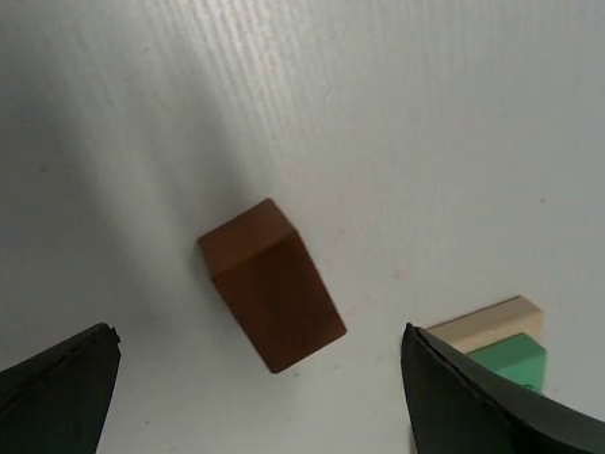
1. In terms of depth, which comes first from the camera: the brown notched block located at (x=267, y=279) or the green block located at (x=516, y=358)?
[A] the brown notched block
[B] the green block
A
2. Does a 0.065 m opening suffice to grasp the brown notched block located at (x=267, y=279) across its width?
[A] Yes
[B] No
A
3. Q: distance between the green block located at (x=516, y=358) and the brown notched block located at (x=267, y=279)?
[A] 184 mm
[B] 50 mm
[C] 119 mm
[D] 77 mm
C
